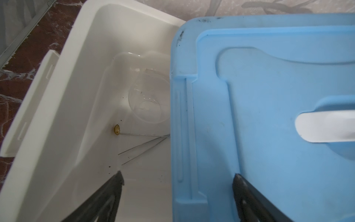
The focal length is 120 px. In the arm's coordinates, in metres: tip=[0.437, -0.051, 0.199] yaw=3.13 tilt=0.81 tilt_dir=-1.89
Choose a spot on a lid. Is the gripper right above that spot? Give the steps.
Lid: pixel (268, 96)
Spot straight below the gripper: (175, 182)
Offset right in the picture ≈ 0.081 m
Offset up in the picture ≈ 0.066 m
Picture right, in the arm's axes = (cos(yaw), sin(yaw)) = (cos(3.13), sin(3.13)) = (-1.000, 0.012)
Picture up, in the arm's axes = (-sin(yaw), cos(yaw)) = (-0.012, -1.000)
Move = offset right × picture right + offset up × picture up = 0.081 × (-1.000, 0.012) + 0.066 × (-0.012, -1.000) = (-0.082, -0.065) m
Goal = tip + move = (0.437, -0.051) + (-0.082, -0.065) = (0.355, -0.116) m
Distance to move = √((-0.082)² + (-0.065)²) = 0.105 m
Lined up (within 0.02 m)? 0.105 ≥ 0.02, so no
